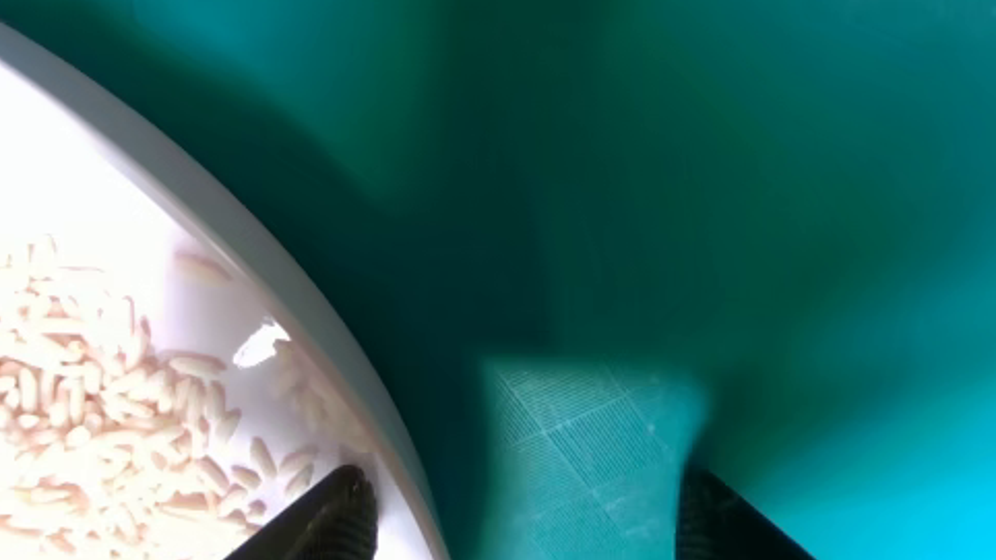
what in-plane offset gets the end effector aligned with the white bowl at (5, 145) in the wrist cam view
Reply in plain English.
5.6 cm to the left and 5.2 cm up to line up with the white bowl.

